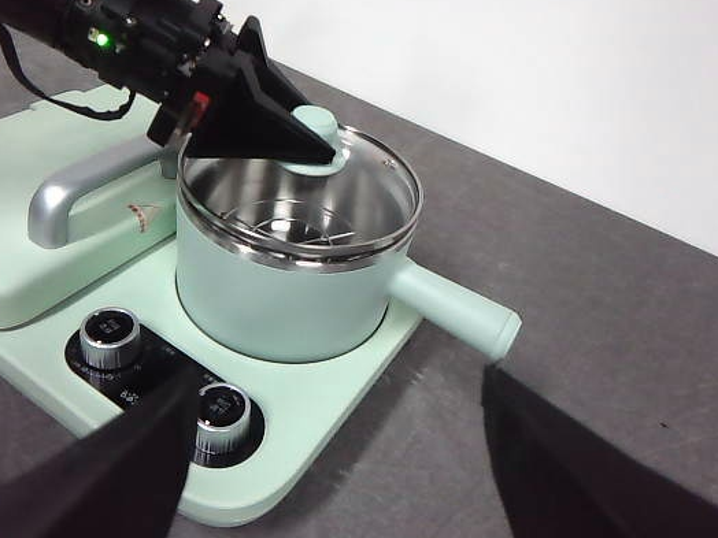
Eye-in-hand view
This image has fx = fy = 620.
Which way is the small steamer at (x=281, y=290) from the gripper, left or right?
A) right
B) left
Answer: B) left
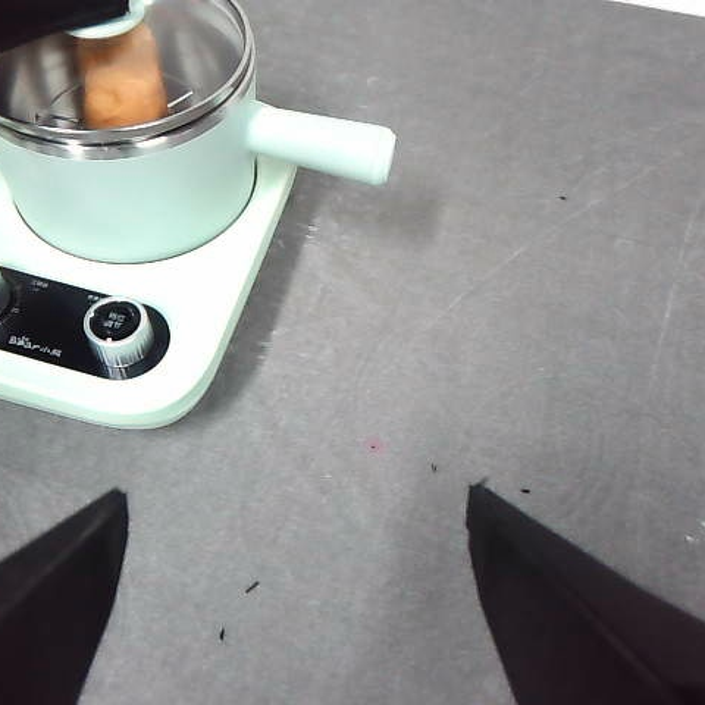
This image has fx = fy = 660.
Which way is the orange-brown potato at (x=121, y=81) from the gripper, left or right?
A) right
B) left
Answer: B) left
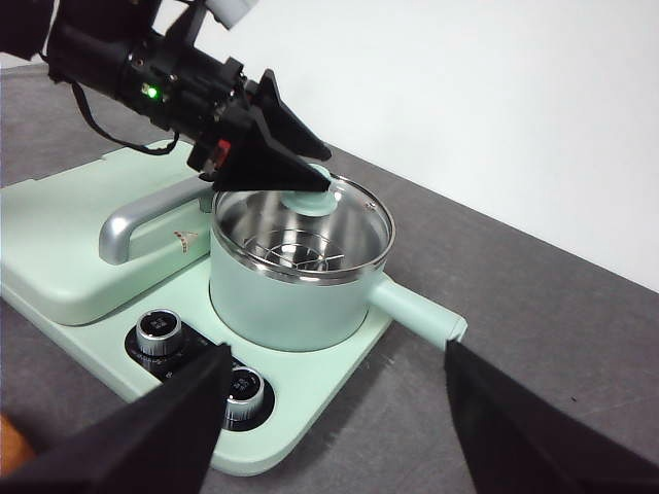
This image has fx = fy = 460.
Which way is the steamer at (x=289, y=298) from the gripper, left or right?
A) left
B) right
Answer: A) left
